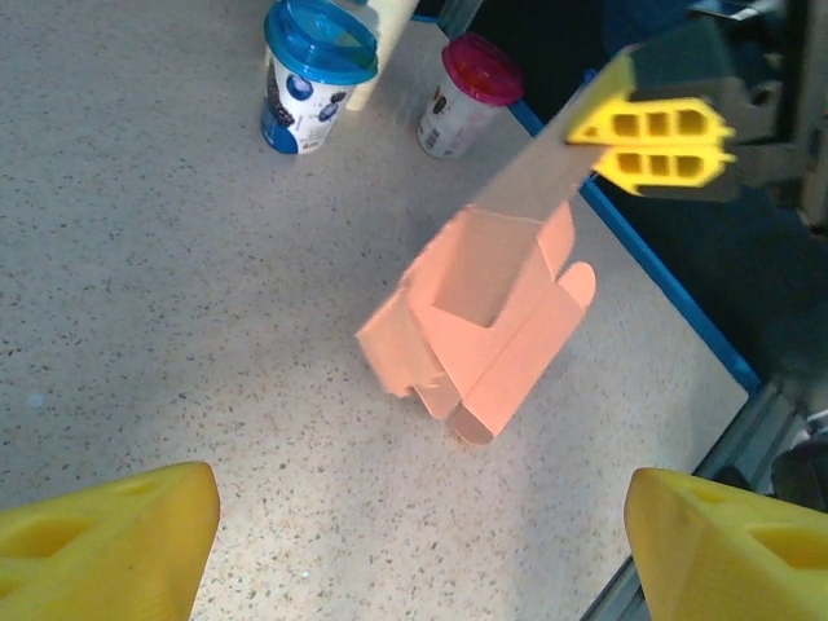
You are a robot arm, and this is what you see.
Q: The gripper must shift which way to line up with the blue-lidded cup, left or right? Tell me briefly.
A: Left!
Q: Depth to the blue-lidded cup, please. Tell me briefly.
A: Looks like 15.5 in.
Q: In the wrist cam, what up/down offset separates the end effector's pointing axis from the blue-lidded cup? Answer in a sentence.
A: Nudge it 3.0 in up.
